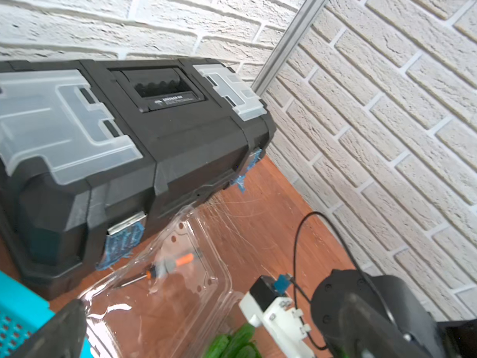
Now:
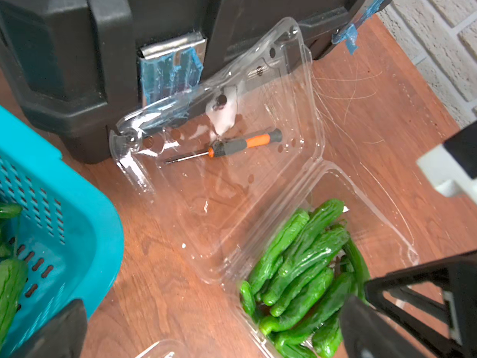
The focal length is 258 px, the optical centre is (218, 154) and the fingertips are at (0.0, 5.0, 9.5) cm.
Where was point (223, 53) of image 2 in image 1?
[157, 215]
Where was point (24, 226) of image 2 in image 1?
out of view
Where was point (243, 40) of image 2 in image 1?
[169, 204]
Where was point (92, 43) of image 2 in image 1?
[82, 235]
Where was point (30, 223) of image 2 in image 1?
out of view
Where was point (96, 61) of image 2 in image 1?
[81, 243]
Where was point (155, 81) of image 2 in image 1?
[114, 243]
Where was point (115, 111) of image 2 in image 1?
[86, 268]
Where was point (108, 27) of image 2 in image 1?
[95, 228]
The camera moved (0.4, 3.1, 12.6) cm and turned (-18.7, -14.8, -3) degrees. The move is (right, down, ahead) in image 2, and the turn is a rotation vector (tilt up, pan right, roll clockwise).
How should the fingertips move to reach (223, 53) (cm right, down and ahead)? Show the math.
Same point in image 1: (157, 215)
Lens distortion: small, but non-square pixels can throw off triangulation
Depth ≈ 17.8 cm
Right of the camera ≈ 0.4 cm
Down from the camera ≈ -6.6 cm
Offset = (right, down, depth) − fingertips = (0.4, -6.6, 17.8) − (0.0, 5.0, 9.5) = (0.4, -11.6, 8.3) cm
If I closed now, would that point be between the fingertips? no
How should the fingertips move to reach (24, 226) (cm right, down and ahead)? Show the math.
Same point in image 1: out of view, so can't triangulate
Depth ≈ 20.3 cm
Right of the camera ≈ -15.3 cm
Down from the camera ≈ 5.3 cm
Offset = (right, down, depth) − fingertips = (-15.3, 5.3, 20.3) − (0.0, 5.0, 9.5) = (-15.3, 0.3, 10.8) cm
If I closed now, would that point be between the fingertips? no
